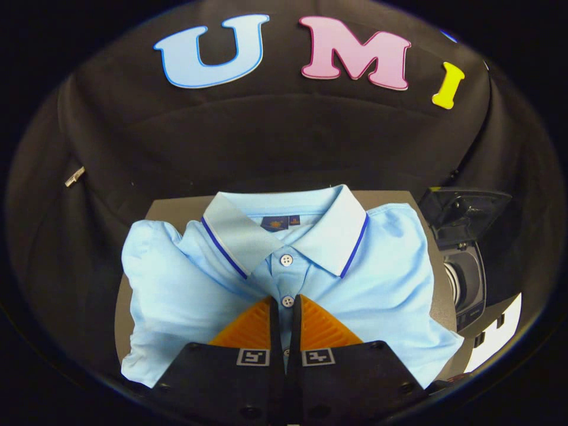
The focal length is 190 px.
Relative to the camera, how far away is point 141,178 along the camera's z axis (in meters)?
0.59

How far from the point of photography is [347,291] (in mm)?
137

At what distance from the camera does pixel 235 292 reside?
0.14 metres

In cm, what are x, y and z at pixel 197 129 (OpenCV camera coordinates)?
(-25.9, -28.9, 49.3)

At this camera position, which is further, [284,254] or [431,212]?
[431,212]

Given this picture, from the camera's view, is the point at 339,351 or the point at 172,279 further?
the point at 172,279

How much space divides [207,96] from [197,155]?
0.24m

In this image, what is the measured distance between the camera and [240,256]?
0.16 meters

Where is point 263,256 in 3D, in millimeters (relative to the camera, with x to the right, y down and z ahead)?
(-17, 42, 160)

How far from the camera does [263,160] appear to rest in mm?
644

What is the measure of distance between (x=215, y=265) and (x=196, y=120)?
515mm

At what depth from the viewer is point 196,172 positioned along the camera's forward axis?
2.065ft

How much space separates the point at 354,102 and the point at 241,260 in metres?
0.61

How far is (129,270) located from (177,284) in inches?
2.44

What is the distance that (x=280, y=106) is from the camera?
48.2cm

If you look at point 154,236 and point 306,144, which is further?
point 306,144

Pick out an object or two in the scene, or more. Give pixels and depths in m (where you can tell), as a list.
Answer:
- small dark washing machine [467,284]
- light blue polo shirt [378,260]: 0.151 m
- white panel [497,331]
- small grey table [171,208]: 0.242 m

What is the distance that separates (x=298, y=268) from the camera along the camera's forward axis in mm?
155
